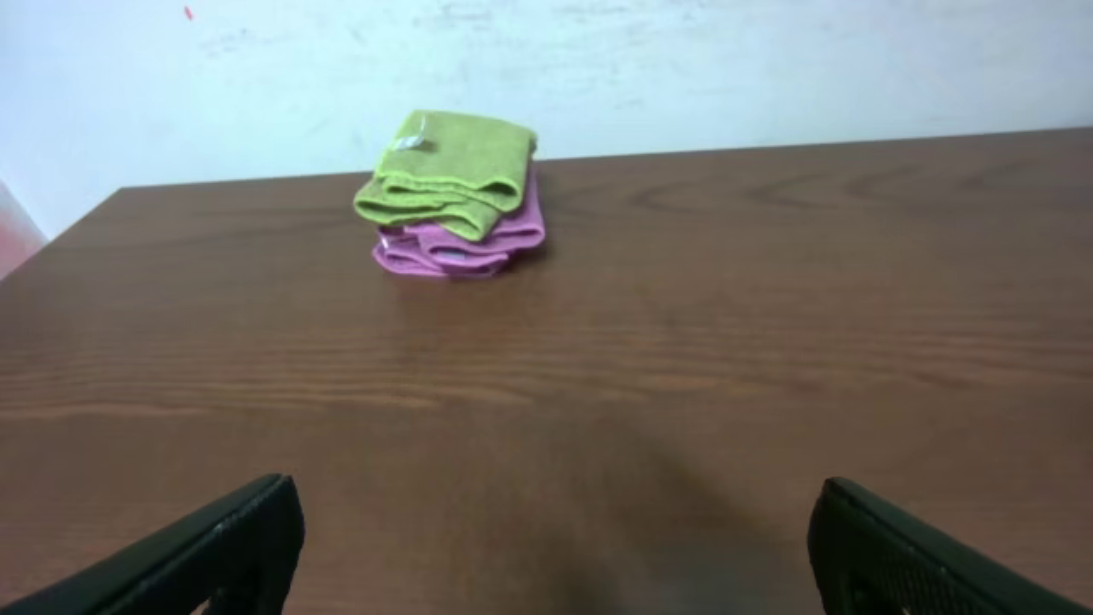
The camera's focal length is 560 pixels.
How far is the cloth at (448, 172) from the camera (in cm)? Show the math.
Actual size ≈ 11.2 cm
Edge pixels: (381, 161), (522, 186)
Size in pixels = sqrt((522 - 381)^2 + (186 - 161)^2) = 143 px
Distance from the camera = focal length * actual size / size in pixels = 560 * 11.2 / 143 = 43.9 cm
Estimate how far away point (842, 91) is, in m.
0.60
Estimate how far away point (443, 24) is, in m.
0.58
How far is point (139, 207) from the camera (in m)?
0.62
